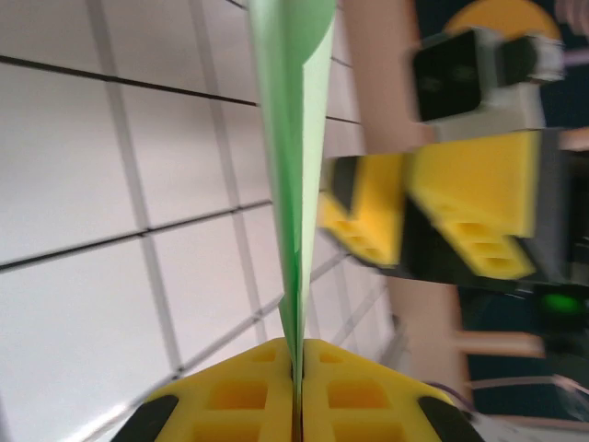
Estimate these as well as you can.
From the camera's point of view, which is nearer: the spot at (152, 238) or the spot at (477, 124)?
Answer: the spot at (477, 124)
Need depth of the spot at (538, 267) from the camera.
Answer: 0.126m
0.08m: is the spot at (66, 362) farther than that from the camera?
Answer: yes
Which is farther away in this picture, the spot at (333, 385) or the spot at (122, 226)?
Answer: the spot at (122, 226)
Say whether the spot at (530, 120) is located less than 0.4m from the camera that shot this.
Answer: yes
